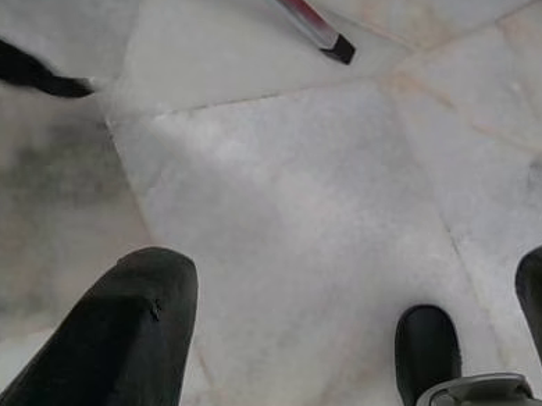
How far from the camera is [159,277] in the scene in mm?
86

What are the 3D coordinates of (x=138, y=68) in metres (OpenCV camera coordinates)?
(-0.154, -0.157, 0.696)

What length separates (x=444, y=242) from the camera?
61.1 centimetres

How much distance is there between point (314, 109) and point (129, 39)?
0.24 metres

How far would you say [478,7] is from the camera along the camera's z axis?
0.63m

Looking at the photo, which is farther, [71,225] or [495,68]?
[71,225]

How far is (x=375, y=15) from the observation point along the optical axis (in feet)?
2.12

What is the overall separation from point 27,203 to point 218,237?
0.24m

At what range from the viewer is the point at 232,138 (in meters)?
0.67

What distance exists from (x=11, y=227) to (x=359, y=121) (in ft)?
1.42

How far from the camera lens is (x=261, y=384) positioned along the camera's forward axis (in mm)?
636

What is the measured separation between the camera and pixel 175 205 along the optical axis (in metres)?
0.67

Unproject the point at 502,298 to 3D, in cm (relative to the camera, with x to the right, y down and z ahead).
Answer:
(25.3, 10.4, 59.5)

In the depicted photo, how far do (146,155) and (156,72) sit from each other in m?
0.10

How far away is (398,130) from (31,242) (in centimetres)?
45.3

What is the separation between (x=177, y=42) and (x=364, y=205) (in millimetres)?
292

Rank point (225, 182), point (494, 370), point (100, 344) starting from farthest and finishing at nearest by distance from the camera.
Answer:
point (225, 182) > point (494, 370) > point (100, 344)

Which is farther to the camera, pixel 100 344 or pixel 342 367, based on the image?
pixel 342 367

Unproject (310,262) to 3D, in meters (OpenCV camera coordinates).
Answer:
(0.047, 0.068, 0.638)

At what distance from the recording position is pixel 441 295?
607 mm

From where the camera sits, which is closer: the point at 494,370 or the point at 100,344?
the point at 100,344

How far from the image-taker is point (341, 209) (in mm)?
636

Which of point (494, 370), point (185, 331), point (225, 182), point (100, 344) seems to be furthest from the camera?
point (225, 182)
